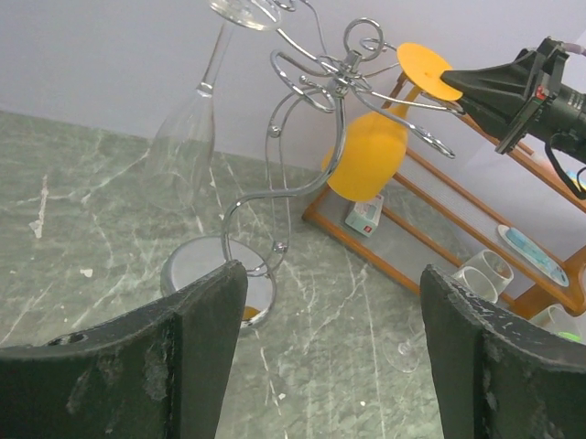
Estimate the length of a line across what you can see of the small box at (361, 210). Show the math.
True size ≈ 5.9 cm
Endpoints: (351, 205), (379, 218)
Apparent size = √((379 - 351)² + (218 - 205)²) = 31 px
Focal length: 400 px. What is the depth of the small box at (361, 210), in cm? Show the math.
Distance = focal length × true size / apparent size = 400 × 5.9 / 31 = 76.1 cm
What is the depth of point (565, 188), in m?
0.625
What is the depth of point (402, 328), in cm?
64.3
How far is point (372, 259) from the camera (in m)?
0.701
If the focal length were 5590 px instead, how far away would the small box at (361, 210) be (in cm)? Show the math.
Distance = focal length × true size / apparent size = 5590 × 5.9 / 31 = 1063.9 cm
